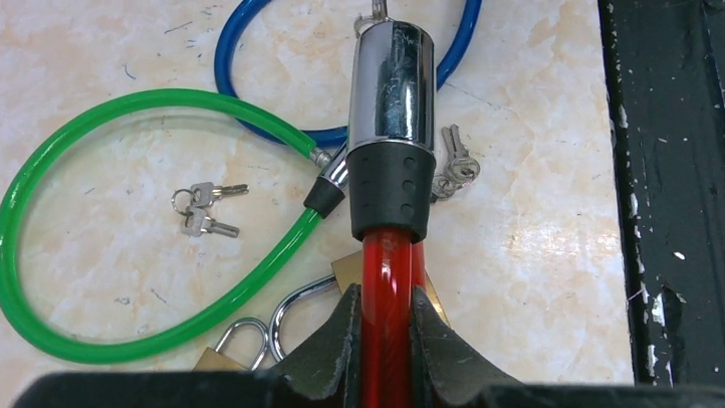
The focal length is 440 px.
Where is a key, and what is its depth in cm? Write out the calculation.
Location: (207, 191)
Edges: (195, 195), (247, 192)
Size in the image = √((247 − 195)² + (195 − 192)²) = 52 px
True size ≈ 3.6 cm
Distance from the camera = focal length × true size ÷ size in the image = 440 × 3.6 ÷ 52 = 30.5 cm
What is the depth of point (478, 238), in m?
0.270
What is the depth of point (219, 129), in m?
0.316
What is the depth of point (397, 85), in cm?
11.5
